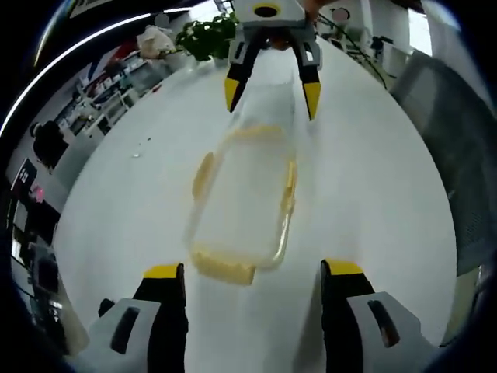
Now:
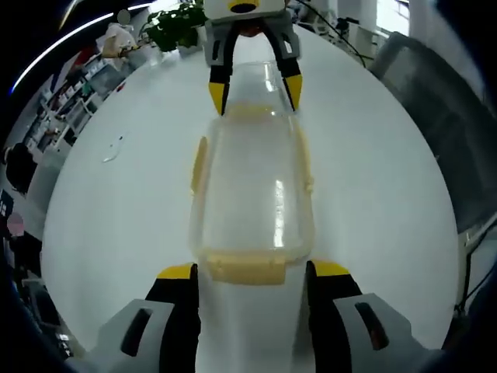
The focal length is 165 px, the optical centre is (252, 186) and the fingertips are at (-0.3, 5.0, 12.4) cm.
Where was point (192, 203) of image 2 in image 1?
[193, 207]
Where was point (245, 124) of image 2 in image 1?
[253, 143]
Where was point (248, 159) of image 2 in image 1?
[249, 175]
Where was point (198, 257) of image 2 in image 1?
[190, 254]
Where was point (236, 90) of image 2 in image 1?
[253, 107]
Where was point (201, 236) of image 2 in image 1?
[193, 237]
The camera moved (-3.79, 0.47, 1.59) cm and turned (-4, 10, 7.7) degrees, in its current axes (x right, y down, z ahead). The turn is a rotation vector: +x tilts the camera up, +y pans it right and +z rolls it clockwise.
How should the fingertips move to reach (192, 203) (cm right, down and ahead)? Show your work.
In image 1: (193, 207)
Lens distortion: small
With the camera's turn undone = (193, 207) rotated by (4, -10, -7.7) degrees = (162, 207)
Disparity in x = 162 - 192 = -30 px
Pixels from centre = 162 - 252 = -90 px
Depth = (focal length * move right - pixels from centre * move ahead) / disparity = (165 * (-3.79) - (-90) * 1.59) / (-30) = (-625.35 - (-143.1)) / (-30) = -482.25 / (-30) = 16.1 cm
Right of the camera ~ -6.1 cm
Down from the camera ~ 1.7 cm
Offset = (right, down, depth) - fingertips = (-6.1, 1.7, 16.1) - (-0.3, 5.0, 12.4) = (-5.8, -3.3, 3.7) cm
Between the fingers? no
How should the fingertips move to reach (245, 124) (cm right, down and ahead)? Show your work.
In image 1: (253, 143)
Lens distortion: small
With the camera's turn undone = (253, 143) rotated by (4, -10, -7.7) degrees = (217, 132)
Disparity in x = 217 - 245 = -28 px
Pixels from centre = 217 - 252 = -35 px
Depth = (focal length * move right - pixels from centre * move ahead) / disparity = (165 * (-3.79) - (-35) * 1.59) / (-28) = (-625.35 - (-55.65)) / (-28) = -569.7 / (-28) = 20.3 cm
Right of the camera ~ -1.0 cm
Down from the camera ~ -8.0 cm
Offset = (right, down, depth) - fingertips = (-1.0, -8.0, 20.3) - (-0.3, 5.0, 12.4) = (-0.7, -13.0, 7.9) cm
Between the fingers? no
